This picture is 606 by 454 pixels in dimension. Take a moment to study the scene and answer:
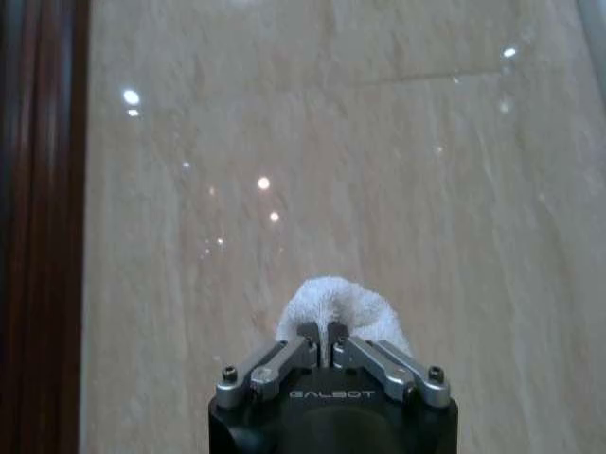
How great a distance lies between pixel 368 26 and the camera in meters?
0.32
